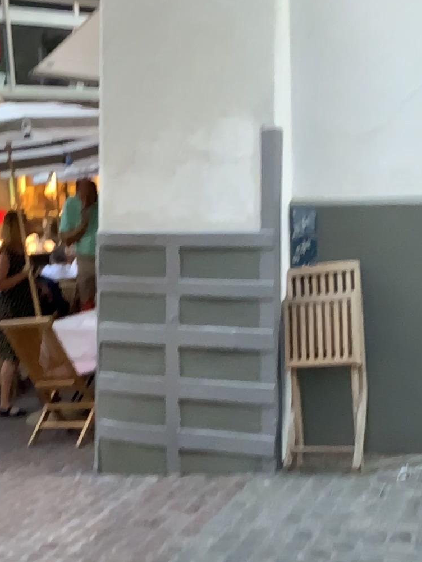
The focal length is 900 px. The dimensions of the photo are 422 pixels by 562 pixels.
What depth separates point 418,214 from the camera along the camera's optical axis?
437 cm

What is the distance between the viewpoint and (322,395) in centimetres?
458

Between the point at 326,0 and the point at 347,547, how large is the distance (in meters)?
2.60

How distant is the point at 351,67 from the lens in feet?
14.6

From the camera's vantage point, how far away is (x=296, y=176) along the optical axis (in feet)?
15.3

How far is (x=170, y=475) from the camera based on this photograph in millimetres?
4870

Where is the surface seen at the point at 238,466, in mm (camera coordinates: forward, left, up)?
(4701, -143, -986)

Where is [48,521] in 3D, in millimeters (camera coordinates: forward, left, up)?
(4509, 828, -1227)

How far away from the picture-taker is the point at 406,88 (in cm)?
435

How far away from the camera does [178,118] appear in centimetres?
475

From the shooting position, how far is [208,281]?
15.5ft

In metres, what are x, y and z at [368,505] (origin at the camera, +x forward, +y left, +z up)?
(4.02, -0.72, -1.02)

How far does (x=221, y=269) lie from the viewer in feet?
15.4
